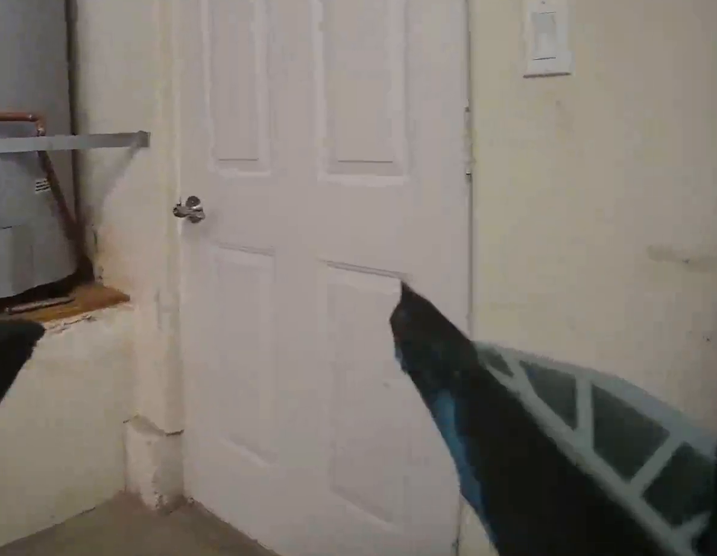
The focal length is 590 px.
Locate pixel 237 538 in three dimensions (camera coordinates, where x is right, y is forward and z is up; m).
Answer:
(-0.305, 1.613, -0.710)

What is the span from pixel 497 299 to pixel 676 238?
285 mm

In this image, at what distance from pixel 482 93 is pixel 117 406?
4.321 feet

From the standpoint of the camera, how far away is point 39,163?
1435 millimetres

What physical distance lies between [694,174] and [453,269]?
40.3 cm

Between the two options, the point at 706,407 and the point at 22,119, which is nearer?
the point at 706,407

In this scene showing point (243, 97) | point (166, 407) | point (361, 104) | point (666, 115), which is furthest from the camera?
point (166, 407)

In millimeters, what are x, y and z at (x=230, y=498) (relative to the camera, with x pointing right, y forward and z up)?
(-324, 1600, -599)

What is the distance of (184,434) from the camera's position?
1.663 m

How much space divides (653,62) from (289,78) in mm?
695

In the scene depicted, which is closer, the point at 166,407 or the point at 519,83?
the point at 519,83

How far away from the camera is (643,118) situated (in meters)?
0.819

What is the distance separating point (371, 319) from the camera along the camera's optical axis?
120.3 centimetres

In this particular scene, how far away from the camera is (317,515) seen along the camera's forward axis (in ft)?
4.615

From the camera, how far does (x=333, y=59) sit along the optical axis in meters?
1.138

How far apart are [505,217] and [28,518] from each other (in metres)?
1.428

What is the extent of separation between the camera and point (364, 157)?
3.753ft

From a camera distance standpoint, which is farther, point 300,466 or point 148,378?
point 148,378

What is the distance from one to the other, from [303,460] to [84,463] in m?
0.671

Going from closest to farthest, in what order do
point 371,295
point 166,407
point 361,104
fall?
point 361,104 < point 371,295 < point 166,407

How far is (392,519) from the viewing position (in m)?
1.264

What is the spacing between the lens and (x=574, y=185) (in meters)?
0.895

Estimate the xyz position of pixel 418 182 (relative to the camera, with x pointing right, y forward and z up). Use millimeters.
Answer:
(114, 1083, 168)
